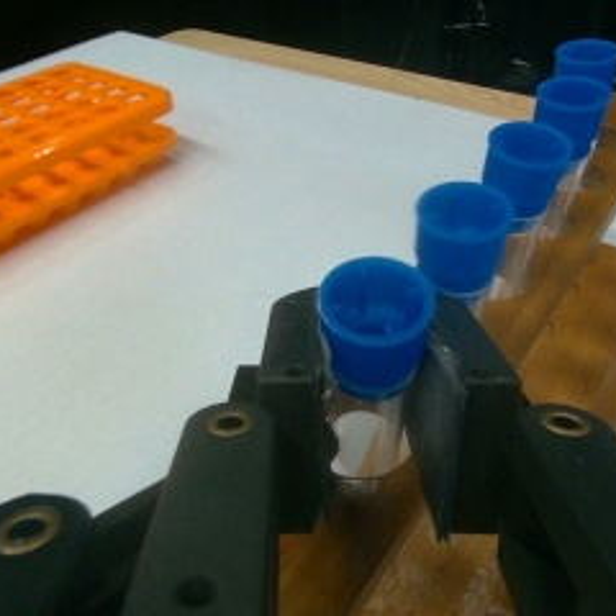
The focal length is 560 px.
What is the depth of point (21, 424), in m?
0.23
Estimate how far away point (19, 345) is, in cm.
26.2
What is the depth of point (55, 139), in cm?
31.7
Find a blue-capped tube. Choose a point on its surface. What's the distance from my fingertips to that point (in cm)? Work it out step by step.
Where the fingertips would meet: pixel (353, 339), depth ≈ 11.2 cm
Blue-capped tube: pixel (376, 296), depth ≈ 8.7 cm
Forward = object depth − fingertip depth = 8.7 − 11.2 = -2.5 cm
Right of the fingertips ≈ 0.1 cm
Down from the fingertips ≈ -0.8 cm
Distance = √(forward² + right² + down²) = √((-2.5)² + 0.1² + (-0.8)²) = 2.6 cm
